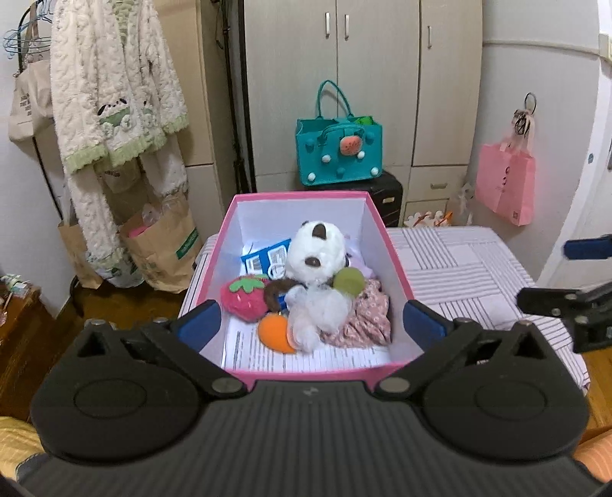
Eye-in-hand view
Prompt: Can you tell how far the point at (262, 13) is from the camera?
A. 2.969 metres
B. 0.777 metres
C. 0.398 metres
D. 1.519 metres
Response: B

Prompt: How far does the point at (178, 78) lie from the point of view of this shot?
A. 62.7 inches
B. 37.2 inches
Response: B

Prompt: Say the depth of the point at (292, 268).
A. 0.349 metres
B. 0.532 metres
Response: A

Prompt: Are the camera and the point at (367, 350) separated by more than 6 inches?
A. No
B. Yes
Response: B

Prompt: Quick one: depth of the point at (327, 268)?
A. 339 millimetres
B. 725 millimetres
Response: A

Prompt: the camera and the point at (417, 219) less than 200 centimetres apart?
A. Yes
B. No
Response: A

